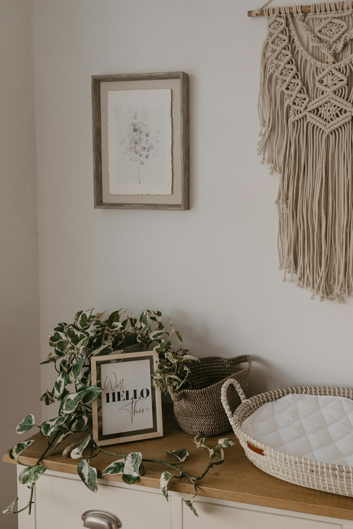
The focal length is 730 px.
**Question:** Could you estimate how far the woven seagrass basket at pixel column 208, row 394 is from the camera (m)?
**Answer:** 1.80m.

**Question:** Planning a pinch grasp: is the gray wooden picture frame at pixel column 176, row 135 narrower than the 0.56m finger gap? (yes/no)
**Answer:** Yes.

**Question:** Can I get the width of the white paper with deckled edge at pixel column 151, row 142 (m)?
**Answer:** 0.17m.

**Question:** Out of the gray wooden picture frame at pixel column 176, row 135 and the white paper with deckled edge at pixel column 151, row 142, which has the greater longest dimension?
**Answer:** The gray wooden picture frame.

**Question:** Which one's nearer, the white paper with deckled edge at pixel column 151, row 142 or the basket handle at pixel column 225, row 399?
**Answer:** The basket handle.

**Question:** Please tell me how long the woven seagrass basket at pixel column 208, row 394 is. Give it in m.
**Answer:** 0.24m.

